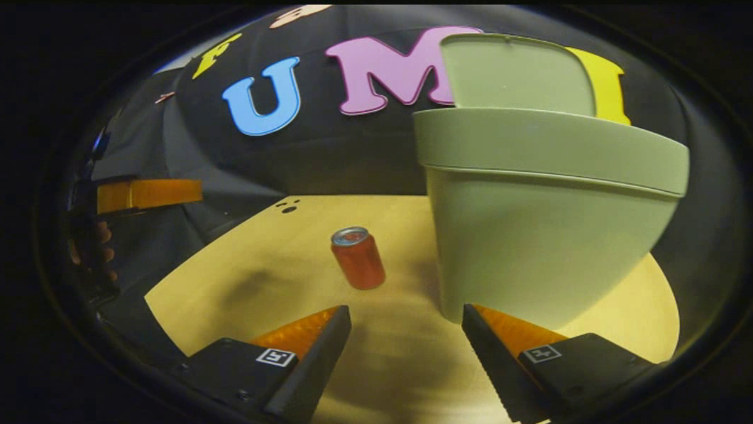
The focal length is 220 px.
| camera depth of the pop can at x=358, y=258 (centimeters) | 33.5 |
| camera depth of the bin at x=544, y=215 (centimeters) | 13.2 |
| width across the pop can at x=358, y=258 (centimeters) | 6.8 |
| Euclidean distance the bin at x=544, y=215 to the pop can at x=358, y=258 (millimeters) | 269 |
